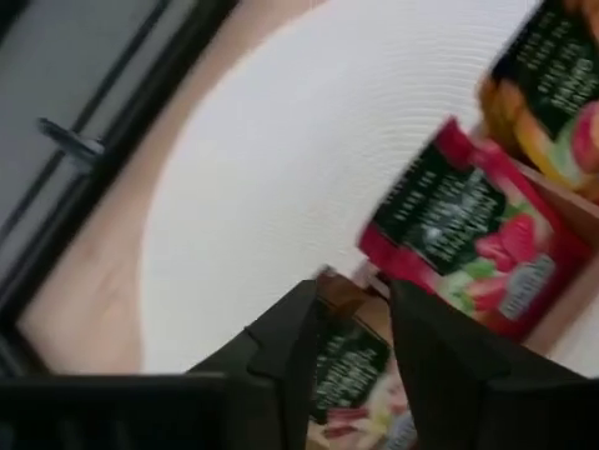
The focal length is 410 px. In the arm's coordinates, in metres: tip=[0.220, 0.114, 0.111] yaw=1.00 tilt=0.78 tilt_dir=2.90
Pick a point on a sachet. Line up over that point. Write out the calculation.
Sachet: pixel (347, 374)
Where the gripper would land: (406, 343)
Offset right in the image ≈ -0.016 m
Offset up in the image ≈ -0.017 m
Image right, in the arm's axes = (cos(yaw), sin(yaw)) = (cos(1.00), sin(1.00)) = (0.540, 0.841)
Image up, in the arm's axes = (-sin(yaw), cos(yaw)) = (-0.841, 0.540)
Move = offset right × image right + offset up × image up = -0.016 × (0.540, 0.841) + (-0.017) × (-0.841, 0.540) = (0.006, -0.023) m
Target = tip + move = (0.220, 0.114) + (0.006, -0.023) = (0.226, 0.091) m
Length of the move = √(0.006² + (-0.023)²) = 0.024 m
Lined up to begin with (within 0.02 m)? 0.024 ≥ 0.02, so no
